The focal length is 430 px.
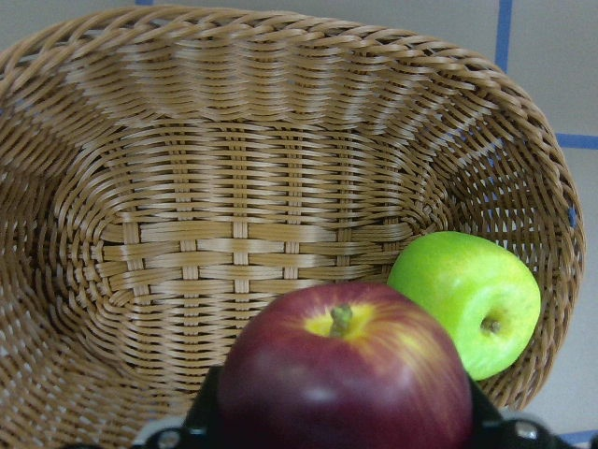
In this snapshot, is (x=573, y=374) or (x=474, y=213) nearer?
(x=474, y=213)

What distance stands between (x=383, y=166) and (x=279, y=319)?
0.548 feet

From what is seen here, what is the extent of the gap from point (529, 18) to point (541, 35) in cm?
1.5

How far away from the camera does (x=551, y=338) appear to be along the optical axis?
25.1 cm

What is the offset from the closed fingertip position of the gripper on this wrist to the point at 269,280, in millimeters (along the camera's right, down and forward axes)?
(-31, -23, 109)

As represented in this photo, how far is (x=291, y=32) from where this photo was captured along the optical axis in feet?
0.669

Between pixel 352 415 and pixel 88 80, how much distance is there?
0.608 ft

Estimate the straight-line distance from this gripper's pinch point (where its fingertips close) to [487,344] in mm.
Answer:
111

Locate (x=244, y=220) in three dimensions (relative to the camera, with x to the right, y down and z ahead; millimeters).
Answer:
(-34, -3, 260)

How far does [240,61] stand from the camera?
0.217 meters

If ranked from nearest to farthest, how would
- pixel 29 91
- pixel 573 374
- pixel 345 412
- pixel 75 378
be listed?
pixel 345 412
pixel 29 91
pixel 75 378
pixel 573 374

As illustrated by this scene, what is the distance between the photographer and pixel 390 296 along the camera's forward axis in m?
0.150

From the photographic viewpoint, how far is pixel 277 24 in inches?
8.01

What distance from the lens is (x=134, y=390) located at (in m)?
0.254

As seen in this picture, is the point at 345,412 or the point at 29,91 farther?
the point at 29,91

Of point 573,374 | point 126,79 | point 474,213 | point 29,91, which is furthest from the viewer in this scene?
point 573,374

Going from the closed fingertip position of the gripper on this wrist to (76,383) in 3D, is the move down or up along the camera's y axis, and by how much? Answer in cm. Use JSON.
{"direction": "down", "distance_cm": 3.0}

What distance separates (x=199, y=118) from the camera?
25.2cm

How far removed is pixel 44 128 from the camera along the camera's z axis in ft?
0.688

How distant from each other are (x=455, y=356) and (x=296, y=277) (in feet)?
0.471

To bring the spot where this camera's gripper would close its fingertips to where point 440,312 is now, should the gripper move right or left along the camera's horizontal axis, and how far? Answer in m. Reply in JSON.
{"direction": "right", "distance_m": 0.061}

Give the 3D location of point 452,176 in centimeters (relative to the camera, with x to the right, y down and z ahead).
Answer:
(10.2, -3.2, 29.2)

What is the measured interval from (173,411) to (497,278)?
19.6 centimetres

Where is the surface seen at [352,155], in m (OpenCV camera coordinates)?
(0.033, -0.044, 0.276)

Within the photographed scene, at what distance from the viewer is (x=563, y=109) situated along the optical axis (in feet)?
1.044

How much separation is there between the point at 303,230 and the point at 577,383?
27.2 cm

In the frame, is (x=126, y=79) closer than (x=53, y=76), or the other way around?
(x=53, y=76)
